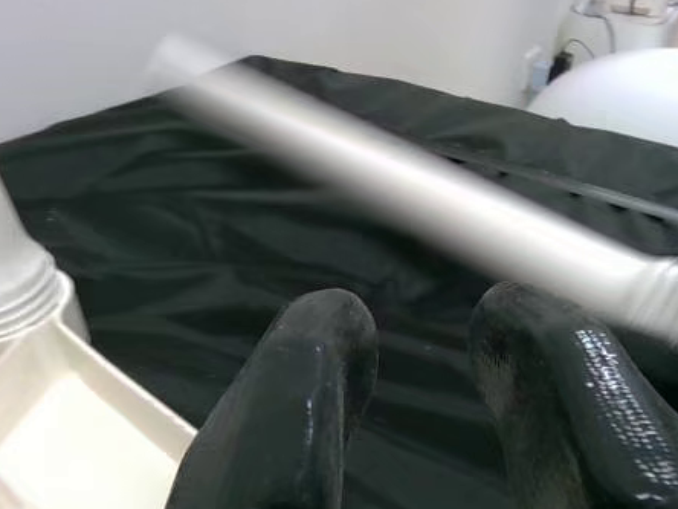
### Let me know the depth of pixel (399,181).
about 30.9 cm

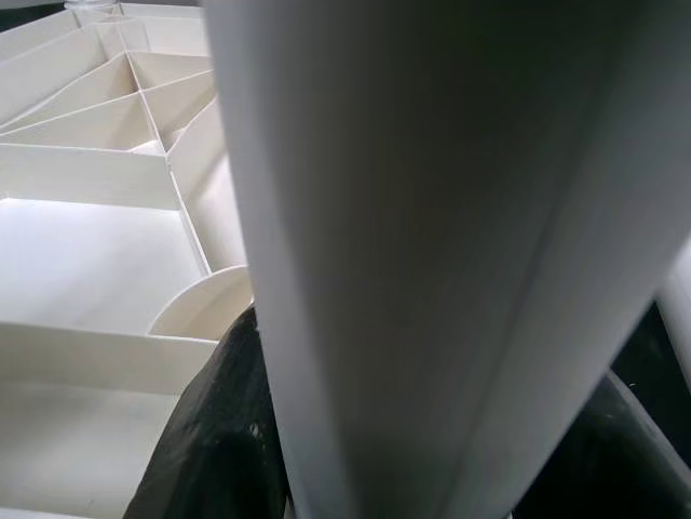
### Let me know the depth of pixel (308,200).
about 4.8 cm

